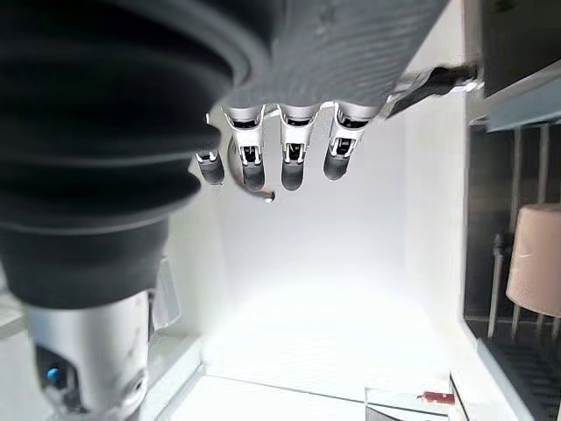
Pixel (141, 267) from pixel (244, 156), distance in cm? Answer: about 11.4 centimetres
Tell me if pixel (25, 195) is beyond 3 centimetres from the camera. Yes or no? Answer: yes
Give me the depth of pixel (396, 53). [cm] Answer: about 7.1 centimetres
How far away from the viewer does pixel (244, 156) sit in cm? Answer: about 16.3 centimetres
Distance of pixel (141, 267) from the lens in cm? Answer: about 6.1 centimetres
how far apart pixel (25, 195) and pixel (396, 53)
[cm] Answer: about 8.6 centimetres
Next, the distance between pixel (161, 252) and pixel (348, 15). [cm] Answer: about 6.9 centimetres
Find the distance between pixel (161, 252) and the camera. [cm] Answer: about 6.8 centimetres
